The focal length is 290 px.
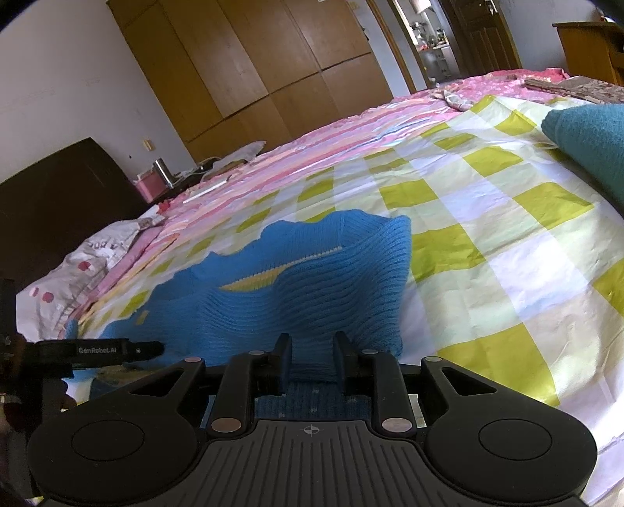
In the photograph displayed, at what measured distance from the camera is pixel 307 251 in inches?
10.75

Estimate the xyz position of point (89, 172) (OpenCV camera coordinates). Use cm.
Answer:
(-114.9, -50.4, 111.2)

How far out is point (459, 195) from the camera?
255 millimetres

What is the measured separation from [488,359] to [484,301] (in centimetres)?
4.3

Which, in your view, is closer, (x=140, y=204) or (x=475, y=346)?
(x=475, y=346)

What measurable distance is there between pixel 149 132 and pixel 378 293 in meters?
2.30

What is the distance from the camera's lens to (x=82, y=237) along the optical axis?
990mm

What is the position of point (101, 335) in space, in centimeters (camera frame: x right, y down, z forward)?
(-31.8, 9.7, 34.6)

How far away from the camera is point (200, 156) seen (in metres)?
2.22

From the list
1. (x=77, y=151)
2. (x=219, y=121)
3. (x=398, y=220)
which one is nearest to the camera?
(x=398, y=220)

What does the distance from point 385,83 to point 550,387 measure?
2.30 meters

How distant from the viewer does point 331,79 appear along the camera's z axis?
1.83m

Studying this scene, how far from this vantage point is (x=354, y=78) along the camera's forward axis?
1.81 m

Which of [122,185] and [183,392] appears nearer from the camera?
[183,392]

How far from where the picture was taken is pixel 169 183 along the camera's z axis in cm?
149.7

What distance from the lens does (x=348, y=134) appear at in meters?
0.73

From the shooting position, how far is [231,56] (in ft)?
5.63

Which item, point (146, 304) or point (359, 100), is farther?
point (359, 100)

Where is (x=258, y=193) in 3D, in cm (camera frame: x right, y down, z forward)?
(-12.3, -17.3, 63.6)

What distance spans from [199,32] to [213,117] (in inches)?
30.75

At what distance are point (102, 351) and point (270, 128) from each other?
2.22 meters

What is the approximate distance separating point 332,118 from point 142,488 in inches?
90.92

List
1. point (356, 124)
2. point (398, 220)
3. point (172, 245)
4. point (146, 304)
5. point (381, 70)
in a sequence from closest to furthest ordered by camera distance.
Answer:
point (398, 220) < point (146, 304) < point (172, 245) < point (356, 124) < point (381, 70)
